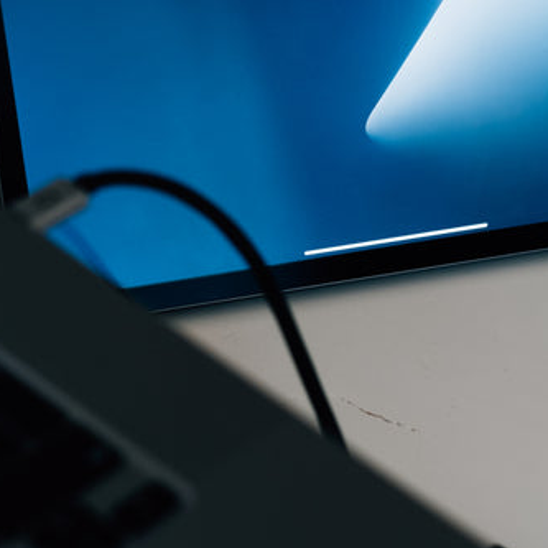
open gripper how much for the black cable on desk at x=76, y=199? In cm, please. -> 0.5 centimeters
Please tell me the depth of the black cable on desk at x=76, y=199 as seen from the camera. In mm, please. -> 643 millimeters
